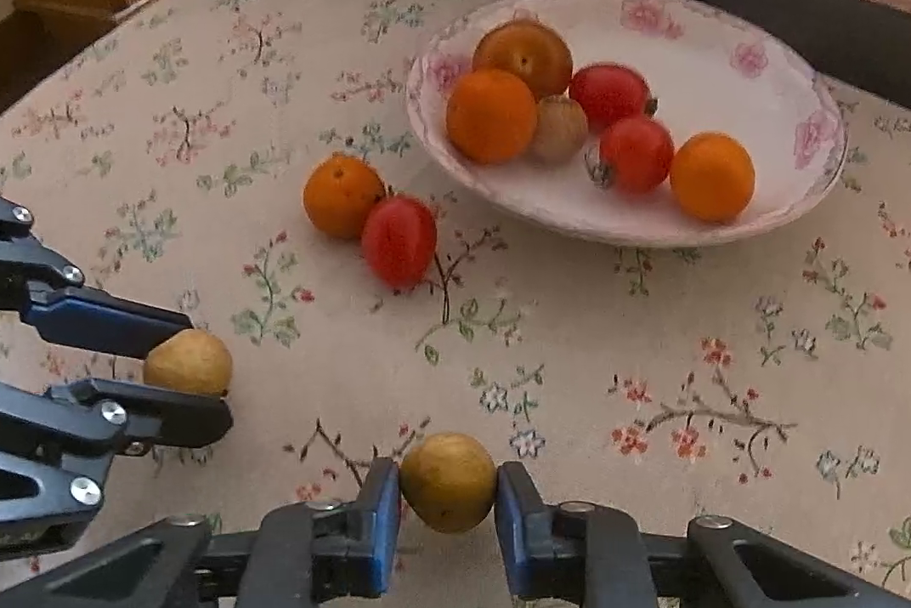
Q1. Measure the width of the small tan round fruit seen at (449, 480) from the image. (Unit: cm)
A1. 2 cm

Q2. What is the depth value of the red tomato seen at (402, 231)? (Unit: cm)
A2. 21 cm

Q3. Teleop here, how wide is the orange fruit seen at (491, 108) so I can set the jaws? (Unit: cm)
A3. 3 cm

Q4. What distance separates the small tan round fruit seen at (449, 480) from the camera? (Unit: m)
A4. 0.13 m

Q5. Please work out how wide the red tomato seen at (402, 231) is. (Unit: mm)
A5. 27 mm

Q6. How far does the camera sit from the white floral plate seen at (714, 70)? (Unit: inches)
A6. 10 in

